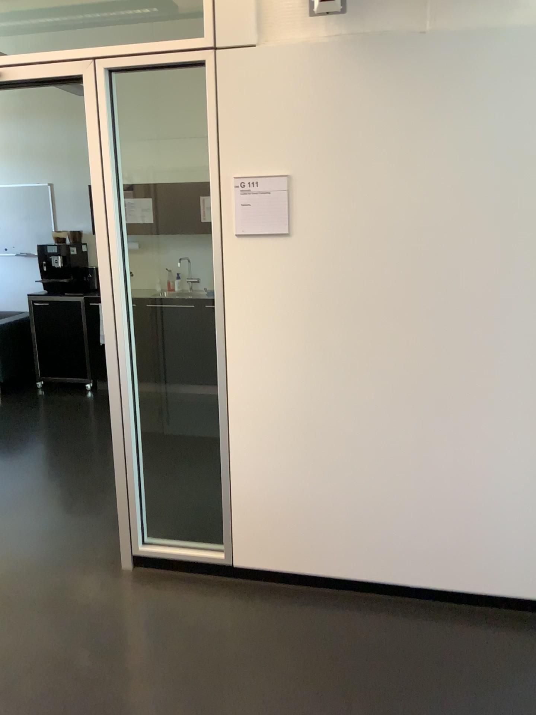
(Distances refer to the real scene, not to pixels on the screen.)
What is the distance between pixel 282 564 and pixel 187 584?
0.42 metres

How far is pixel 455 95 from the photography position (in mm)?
2025

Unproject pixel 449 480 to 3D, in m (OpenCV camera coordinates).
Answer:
(0.71, 0.51, 2.33)

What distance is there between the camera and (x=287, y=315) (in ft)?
7.64

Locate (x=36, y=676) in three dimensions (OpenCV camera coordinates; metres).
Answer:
(-0.80, 1.13, 2.07)

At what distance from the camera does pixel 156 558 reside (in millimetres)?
2689

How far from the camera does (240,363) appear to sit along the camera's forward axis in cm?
241

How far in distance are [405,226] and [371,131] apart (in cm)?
35

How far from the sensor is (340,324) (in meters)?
2.29

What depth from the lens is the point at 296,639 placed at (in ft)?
7.32

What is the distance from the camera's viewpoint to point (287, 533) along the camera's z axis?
2.53 metres

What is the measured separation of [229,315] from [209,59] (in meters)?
0.95

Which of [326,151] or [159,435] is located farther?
[159,435]

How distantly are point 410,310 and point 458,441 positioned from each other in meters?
0.54

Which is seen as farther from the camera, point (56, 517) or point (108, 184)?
point (56, 517)

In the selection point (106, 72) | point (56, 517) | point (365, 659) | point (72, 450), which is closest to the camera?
point (365, 659)

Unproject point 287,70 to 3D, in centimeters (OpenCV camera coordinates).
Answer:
(7, -99, 212)

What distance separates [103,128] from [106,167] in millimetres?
147

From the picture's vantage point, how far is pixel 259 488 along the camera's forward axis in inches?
99.0

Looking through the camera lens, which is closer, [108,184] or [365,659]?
[365,659]

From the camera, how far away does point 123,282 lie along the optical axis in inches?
96.0

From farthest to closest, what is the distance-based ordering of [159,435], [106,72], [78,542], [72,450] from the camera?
[159,435]
[72,450]
[78,542]
[106,72]

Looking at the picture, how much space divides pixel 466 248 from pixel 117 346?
1.43 metres
